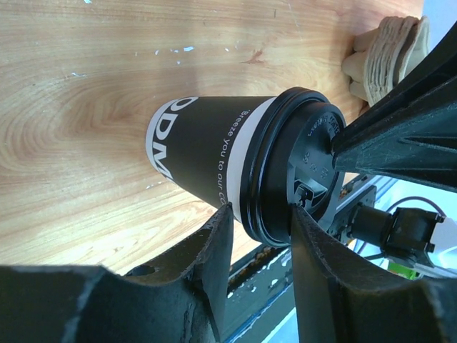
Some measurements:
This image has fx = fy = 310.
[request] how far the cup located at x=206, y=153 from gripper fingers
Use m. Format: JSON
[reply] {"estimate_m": 0.044}
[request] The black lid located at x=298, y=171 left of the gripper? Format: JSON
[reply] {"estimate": false}
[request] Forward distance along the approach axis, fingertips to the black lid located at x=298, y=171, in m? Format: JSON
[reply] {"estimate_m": 0.015}
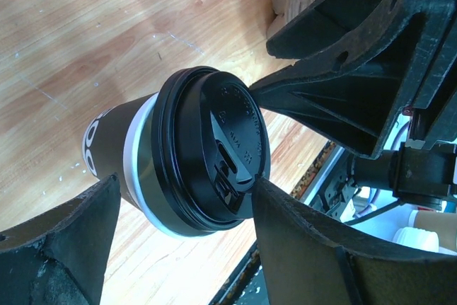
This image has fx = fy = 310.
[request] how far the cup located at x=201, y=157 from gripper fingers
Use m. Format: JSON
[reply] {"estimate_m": 0.023}
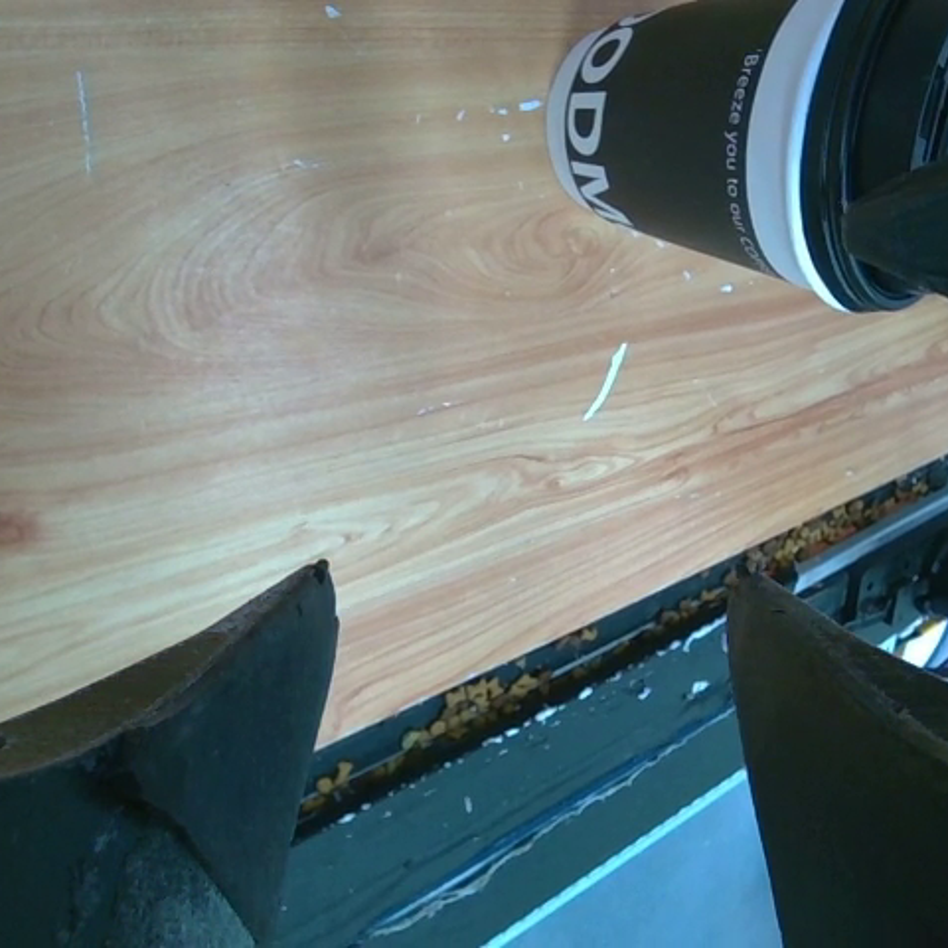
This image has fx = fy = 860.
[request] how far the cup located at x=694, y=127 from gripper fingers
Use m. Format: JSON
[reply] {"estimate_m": 0.139}
